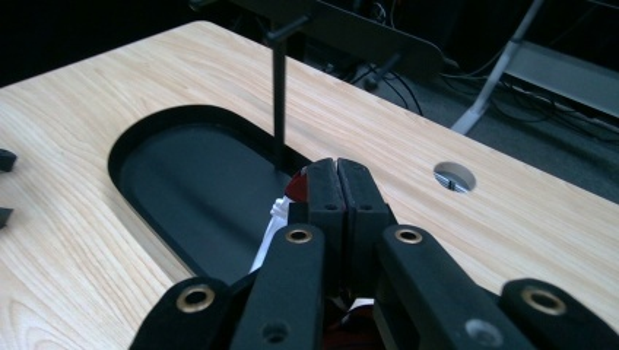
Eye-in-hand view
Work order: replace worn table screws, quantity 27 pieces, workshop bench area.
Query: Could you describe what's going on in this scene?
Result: A black gripper reaches over a light wood-grain table, with something red and white partly hidden behind its fingers. A black tray with rounded ends lies on the table near a dark upright stand. Behind the table, loose cables lie on a dark floor.
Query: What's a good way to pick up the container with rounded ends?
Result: Grip it by its raised rim
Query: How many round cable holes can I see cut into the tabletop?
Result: One
Query: How far off is the spot at x=288, y=127 from the tray at x=183, y=175 in cm? Tell me briefly.
Result: 15 cm or so.
Query: I need the actual distance from the spot at x=76, y=267 to the spot at x=600, y=166, not the on-screen one. Report lengths in cm. Tell me briefly.
Result: 191 cm
Query: How far away from the viewer does the spot at x=600, y=166 sit in cm? Tell me briefly.
Result: 142 cm from the camera.
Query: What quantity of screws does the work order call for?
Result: 27 pieces
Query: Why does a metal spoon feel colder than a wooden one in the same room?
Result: Metal conducts heat away from your hand faster than wood does.
